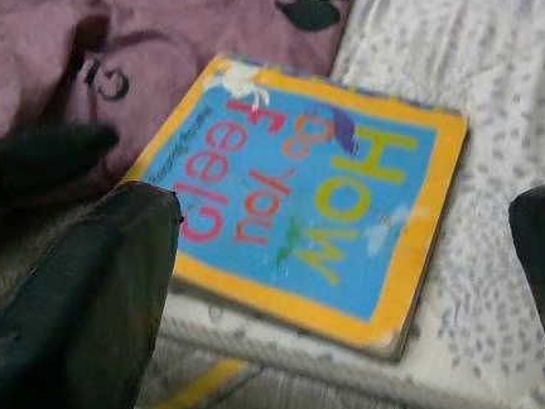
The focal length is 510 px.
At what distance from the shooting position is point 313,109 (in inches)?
13.76

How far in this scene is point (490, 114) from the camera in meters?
0.335

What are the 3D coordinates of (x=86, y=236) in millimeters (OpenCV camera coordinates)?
(-25, 4, 73)

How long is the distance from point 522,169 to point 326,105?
0.438 feet

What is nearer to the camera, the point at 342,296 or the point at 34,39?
the point at 342,296

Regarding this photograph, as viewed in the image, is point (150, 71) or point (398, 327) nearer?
point (398, 327)

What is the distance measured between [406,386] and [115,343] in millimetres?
197

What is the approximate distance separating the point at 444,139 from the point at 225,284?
164mm

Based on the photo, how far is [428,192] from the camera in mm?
300

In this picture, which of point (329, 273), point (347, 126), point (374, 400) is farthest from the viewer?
point (347, 126)

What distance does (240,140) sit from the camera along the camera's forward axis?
34.0 centimetres

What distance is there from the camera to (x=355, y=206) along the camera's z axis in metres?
0.303

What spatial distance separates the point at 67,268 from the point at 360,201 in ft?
0.818

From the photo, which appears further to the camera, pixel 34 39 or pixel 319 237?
pixel 34 39

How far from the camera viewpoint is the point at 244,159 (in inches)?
13.07

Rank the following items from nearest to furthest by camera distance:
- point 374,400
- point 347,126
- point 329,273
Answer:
point 374,400 → point 329,273 → point 347,126

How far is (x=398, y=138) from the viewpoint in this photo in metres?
0.327

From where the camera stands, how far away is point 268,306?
0.908ft

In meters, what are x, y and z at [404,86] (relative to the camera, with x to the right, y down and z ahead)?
(0.099, -0.089, 0.378)

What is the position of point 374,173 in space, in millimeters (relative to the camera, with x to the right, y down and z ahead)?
(63, -19, 314)

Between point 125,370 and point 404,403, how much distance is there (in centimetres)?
19.0

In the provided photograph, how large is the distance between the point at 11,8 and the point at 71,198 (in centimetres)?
35.6

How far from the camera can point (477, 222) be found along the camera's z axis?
11.22 inches
